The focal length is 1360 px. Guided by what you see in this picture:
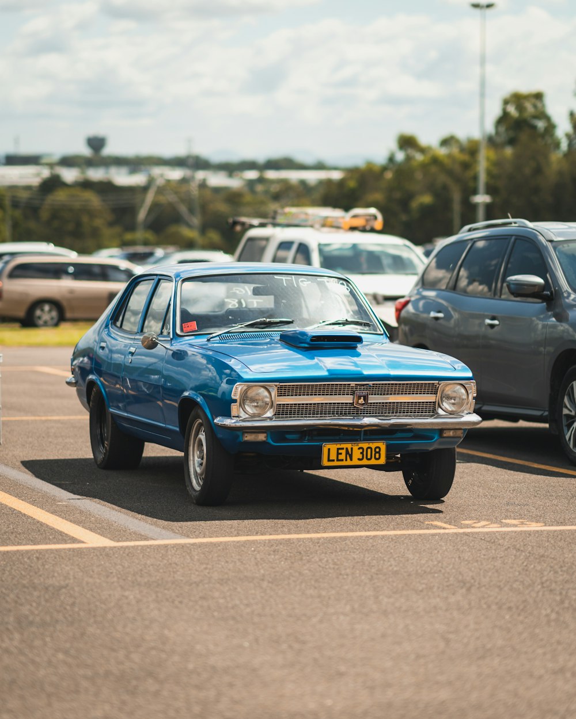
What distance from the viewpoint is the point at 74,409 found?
49.1ft

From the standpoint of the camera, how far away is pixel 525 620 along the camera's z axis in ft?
18.8

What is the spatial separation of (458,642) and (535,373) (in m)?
6.10

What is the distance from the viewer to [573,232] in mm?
11586

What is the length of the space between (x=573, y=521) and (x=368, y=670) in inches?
140

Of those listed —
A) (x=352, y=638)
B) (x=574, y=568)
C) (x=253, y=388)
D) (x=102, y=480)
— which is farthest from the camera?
(x=102, y=480)

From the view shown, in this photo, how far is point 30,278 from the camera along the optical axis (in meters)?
31.5

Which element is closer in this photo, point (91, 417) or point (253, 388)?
point (253, 388)

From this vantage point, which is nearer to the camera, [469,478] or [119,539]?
[119,539]

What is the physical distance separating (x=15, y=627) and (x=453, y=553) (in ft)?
8.34

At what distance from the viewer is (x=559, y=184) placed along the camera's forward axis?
257 ft

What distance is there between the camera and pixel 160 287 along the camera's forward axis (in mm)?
10062

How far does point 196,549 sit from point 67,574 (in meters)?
0.89

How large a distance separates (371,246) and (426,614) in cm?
1354

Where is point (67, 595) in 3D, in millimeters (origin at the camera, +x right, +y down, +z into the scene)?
(-1000, 1071, 6168)

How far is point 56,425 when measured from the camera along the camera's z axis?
1347 cm

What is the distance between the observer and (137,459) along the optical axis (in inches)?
415

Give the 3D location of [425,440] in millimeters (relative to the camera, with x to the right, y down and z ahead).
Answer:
(876, 514, 8625)

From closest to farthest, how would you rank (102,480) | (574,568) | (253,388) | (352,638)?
(352,638) → (574,568) → (253,388) → (102,480)

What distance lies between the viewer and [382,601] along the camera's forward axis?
606cm

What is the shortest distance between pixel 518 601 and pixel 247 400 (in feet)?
8.57

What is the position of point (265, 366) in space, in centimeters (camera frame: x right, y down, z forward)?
(-14, 4, 831)

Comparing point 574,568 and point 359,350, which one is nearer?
point 574,568
